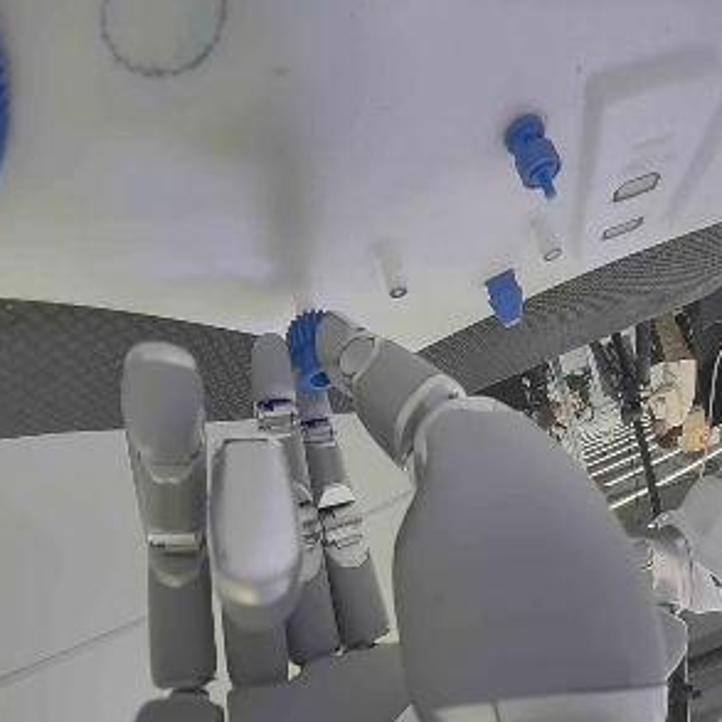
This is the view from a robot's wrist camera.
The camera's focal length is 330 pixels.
The spot at 230,321 and the spot at 171,272 differ in depth, and the closer of them is the spot at 171,272.
Straight-line distance, the spot at 107,304 to the spot at 523,230: 7 inches.
Comparing how far the spot at 457,255 and the spot at 232,124 are from the camera, the farther is the spot at 457,255.
Measured point to point, the spot at 230,321 and the spot at 171,272 are 2 inches apart.
The range from the camera to the spot at 444,289 is 8 inches.
